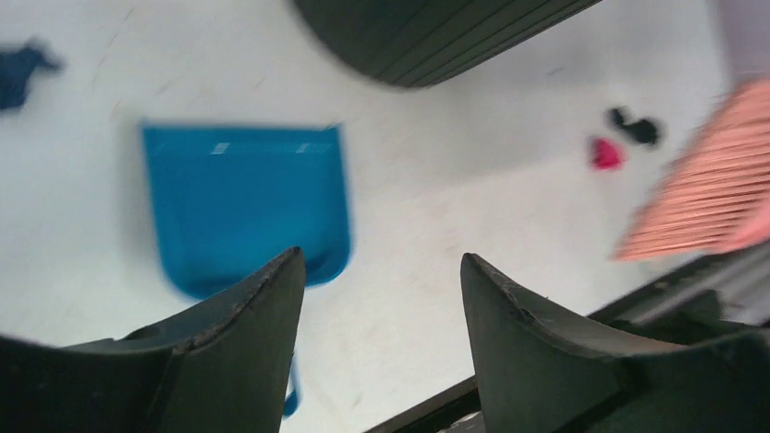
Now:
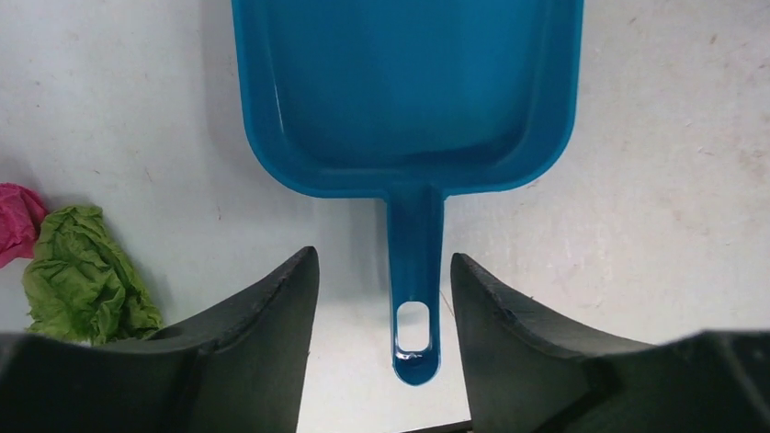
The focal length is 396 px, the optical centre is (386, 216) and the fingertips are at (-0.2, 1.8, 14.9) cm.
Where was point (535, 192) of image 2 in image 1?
[343, 284]
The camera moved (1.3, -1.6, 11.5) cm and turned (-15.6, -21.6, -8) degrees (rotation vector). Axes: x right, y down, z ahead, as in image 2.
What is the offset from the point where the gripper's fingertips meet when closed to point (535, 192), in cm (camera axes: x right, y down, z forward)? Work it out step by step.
In image 1: (343, 284)
Lens distortion: small
With the camera's turn undone = (343, 284) rotated by (15.6, 21.6, 8) degrees = (494, 179)
Parallax in x = 494 − 535 = -41 px
Pixels from centre = 494 − 386 = 108 px
Depth = (focal length × move right − pixels from centre × move ahead) ÷ parallax = (396 × 1.3 − 108 × 11.5) ÷ (-41) = (514.8 − 1242) ÷ (-41) = -727.2 ÷ (-41) = 17.7 cm
Right of the camera = (x − centre x) × depth ÷ focal length = (535 − 386) × 17.7 ÷ 396 = 6.7 cm
Down from the camera = (y − centre y) × depth ÷ focal length = (192 − 216) × 17.7 ÷ 396 = -1.1 cm
Offset = (right, down, depth) − fingertips = (6.7, -1.1, 17.7) − (-0.2, 1.8, 14.9) = (6.9, -2.9, 2.8) cm
If I closed now, would that point be between the fingertips? no
